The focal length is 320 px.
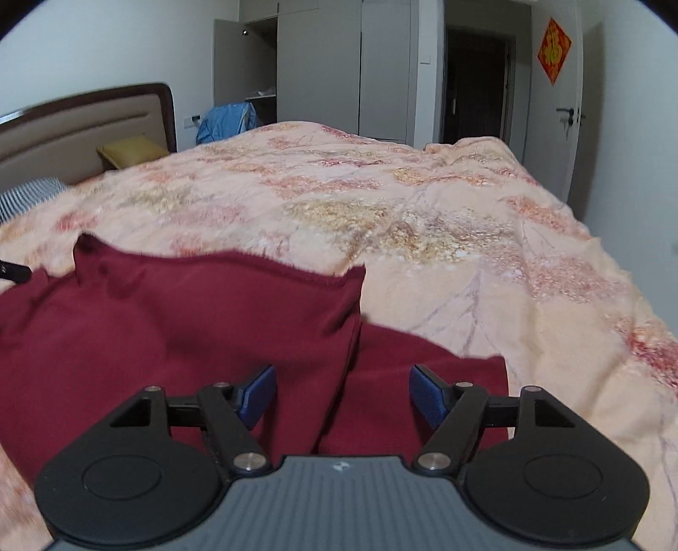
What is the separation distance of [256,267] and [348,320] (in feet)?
0.34

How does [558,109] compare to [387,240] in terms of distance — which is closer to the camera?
[387,240]

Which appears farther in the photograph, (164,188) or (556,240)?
(164,188)

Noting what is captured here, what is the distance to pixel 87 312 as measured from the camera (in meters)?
0.23

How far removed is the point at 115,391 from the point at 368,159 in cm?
92.4

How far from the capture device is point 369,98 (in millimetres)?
2333

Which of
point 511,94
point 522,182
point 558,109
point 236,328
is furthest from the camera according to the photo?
point 511,94

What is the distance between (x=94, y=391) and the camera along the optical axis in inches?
5.79

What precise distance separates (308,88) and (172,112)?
125.0 centimetres

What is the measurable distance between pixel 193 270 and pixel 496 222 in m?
0.40

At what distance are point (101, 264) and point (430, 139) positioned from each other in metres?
2.69

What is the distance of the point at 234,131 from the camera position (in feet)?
7.58

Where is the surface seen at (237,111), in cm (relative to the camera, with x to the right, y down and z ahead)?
(-90.3, -159.1, 228.0)

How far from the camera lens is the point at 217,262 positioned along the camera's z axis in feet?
0.88

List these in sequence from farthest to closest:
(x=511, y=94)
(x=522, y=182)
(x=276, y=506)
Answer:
1. (x=511, y=94)
2. (x=522, y=182)
3. (x=276, y=506)

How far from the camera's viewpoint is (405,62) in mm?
2076

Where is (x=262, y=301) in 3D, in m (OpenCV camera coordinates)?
(-0.059, 0.004, 0.228)

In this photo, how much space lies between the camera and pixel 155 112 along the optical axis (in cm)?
163.8

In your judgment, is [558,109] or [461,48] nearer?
[558,109]

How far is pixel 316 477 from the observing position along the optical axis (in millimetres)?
52

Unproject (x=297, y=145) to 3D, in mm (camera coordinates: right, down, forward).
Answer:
(-199, -670, 1283)

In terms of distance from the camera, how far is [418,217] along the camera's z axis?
438 mm

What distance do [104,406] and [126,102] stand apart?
221.9 cm
